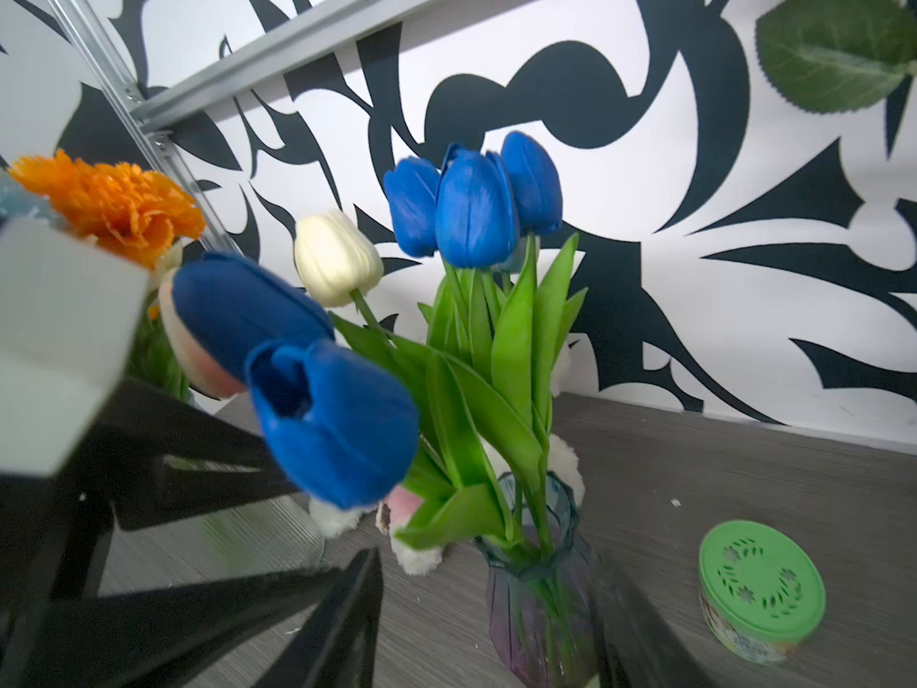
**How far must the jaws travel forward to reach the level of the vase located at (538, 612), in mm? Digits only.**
76

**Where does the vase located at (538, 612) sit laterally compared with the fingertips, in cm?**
right 2.1

